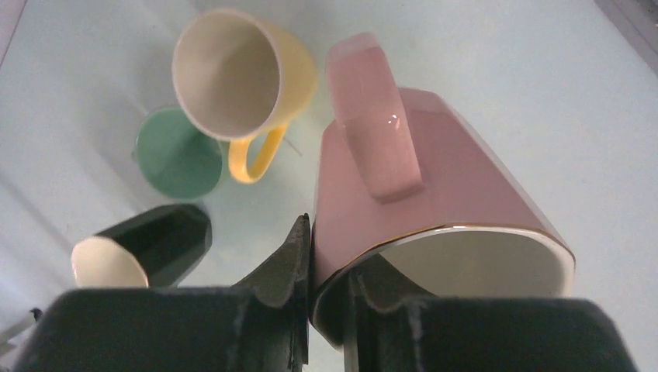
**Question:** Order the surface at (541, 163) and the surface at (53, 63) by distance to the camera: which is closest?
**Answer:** the surface at (541, 163)

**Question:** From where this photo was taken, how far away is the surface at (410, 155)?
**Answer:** approx. 0.080 m

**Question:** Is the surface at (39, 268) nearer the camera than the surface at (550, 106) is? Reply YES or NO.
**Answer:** NO

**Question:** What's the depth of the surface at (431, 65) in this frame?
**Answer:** approx. 0.273 m

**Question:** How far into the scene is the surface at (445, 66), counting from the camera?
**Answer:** approx. 0.270 m

